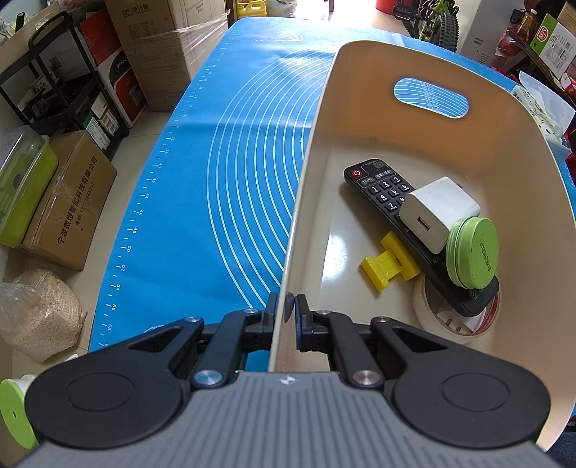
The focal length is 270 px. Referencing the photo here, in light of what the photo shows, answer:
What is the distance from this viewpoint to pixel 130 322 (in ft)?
0.679

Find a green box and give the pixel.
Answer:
[22,184]

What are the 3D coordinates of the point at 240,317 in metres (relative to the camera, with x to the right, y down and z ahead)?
(-0.017, 0.030, 0.093)

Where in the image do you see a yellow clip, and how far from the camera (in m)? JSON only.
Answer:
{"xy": [391, 261], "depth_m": 0.212}

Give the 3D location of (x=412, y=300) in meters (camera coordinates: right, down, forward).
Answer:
(0.105, 0.055, 0.207)

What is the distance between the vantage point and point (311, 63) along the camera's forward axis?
34.7 centimetres

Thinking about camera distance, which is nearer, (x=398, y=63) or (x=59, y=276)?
(x=398, y=63)

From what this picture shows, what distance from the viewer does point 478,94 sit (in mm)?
187

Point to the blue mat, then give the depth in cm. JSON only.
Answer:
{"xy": [234, 162], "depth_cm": 27.2}

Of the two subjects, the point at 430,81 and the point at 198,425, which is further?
the point at 430,81

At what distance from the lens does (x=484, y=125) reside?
0.209 meters

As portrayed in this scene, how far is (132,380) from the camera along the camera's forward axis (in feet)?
0.170

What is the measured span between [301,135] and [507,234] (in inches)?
9.53

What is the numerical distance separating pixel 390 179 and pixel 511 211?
0.430 ft

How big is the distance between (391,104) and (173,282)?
267 mm

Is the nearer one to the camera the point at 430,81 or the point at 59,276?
the point at 430,81

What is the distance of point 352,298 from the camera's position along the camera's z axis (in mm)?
211

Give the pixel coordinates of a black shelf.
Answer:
(61, 79)

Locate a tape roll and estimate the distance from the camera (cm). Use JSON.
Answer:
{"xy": [428, 313], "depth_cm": 18.4}

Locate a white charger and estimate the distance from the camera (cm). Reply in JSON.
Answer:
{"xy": [437, 212], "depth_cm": 16.5}

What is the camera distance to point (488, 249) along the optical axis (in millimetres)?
147

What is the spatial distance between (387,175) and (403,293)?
0.106 meters

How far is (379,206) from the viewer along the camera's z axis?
213mm
